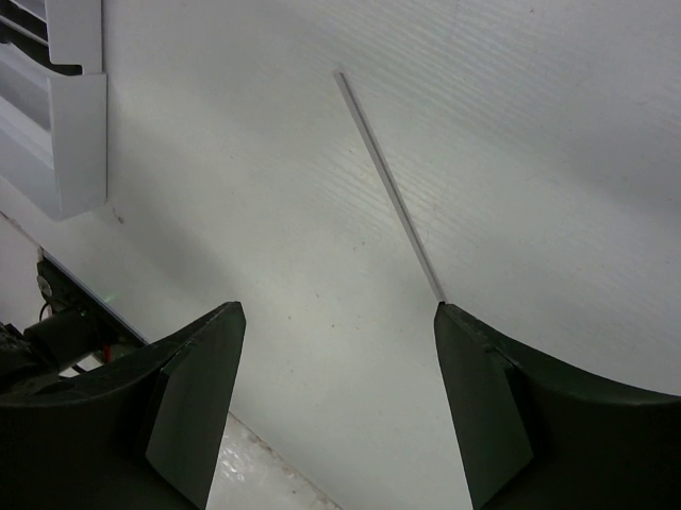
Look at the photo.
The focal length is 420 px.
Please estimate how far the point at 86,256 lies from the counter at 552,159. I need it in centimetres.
It comes to 45.7 cm.
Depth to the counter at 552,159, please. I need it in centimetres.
18.6 cm, roughly.
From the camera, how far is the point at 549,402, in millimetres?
The point at 549,402 sits about 66 mm away.
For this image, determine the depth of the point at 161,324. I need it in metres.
Looks like 0.427 m.
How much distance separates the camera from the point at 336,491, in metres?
Maybe 0.384 m.
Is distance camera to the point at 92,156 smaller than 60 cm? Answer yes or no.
Yes.
